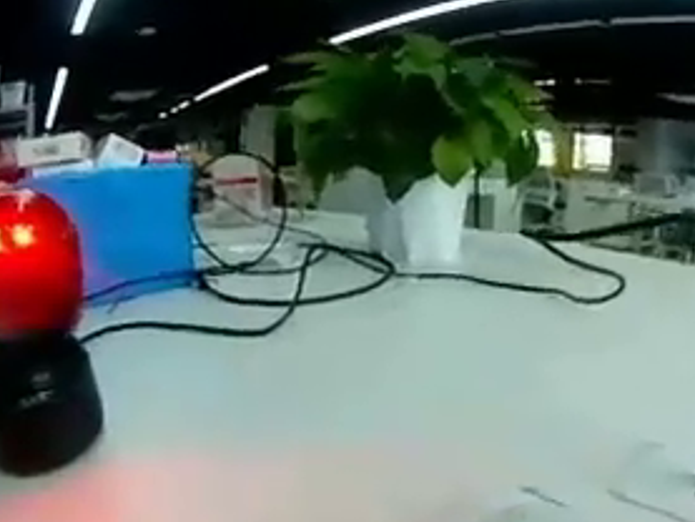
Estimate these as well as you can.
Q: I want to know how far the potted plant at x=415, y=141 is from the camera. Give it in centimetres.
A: 62.2 centimetres
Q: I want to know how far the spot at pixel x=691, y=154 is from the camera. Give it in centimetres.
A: 453.6 centimetres
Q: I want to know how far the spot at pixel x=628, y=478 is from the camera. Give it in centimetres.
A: 19.6 centimetres
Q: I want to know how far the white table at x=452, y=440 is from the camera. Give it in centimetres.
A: 25.0 centimetres
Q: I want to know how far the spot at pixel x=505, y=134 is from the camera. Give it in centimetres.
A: 59.3 centimetres
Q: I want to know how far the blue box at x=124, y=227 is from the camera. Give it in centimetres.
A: 57.1 centimetres
